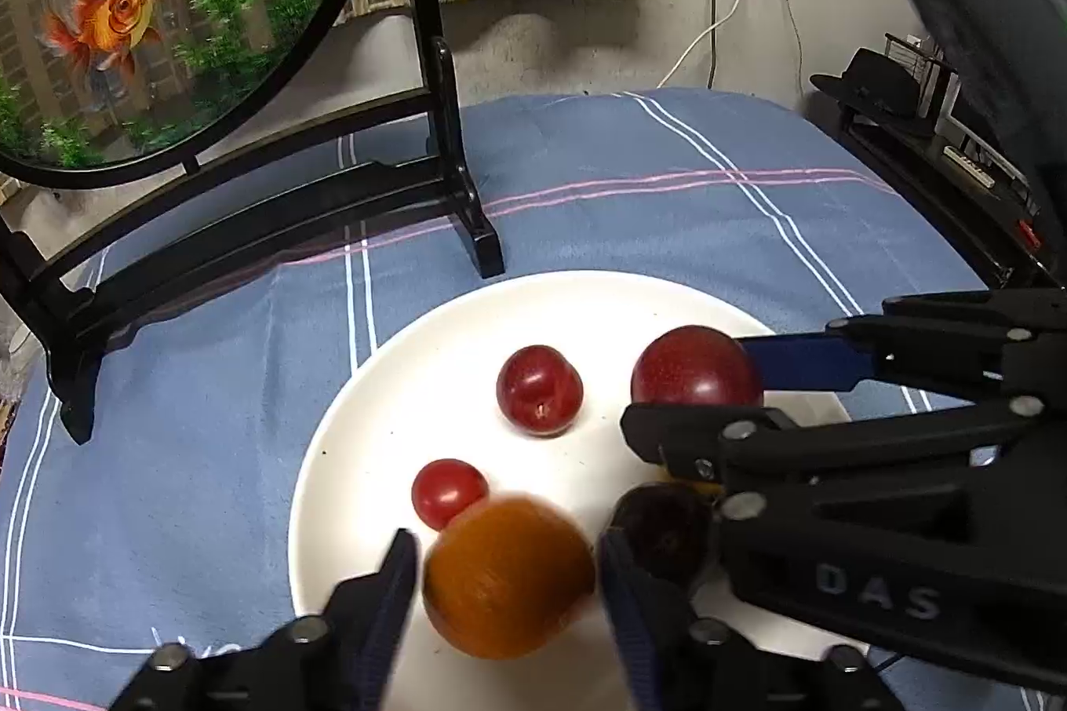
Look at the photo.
The speckled brown-yellow fruit at (508, 570) is approximately 3.7 cm in width.
From where the picture was taken, the speckled brown-yellow fruit at (508, 570) is about 10.3 cm away.
